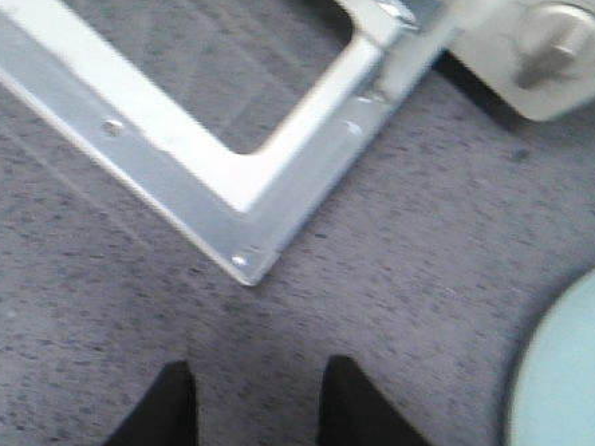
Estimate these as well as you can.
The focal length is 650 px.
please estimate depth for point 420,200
0.341 m

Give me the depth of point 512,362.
0.337 m

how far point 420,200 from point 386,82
0.070 m

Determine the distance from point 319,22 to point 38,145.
0.154 m

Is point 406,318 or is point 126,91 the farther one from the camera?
point 406,318

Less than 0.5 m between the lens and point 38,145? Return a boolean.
true

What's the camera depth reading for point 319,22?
0.340 m

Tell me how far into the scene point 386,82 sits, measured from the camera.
0.301 m

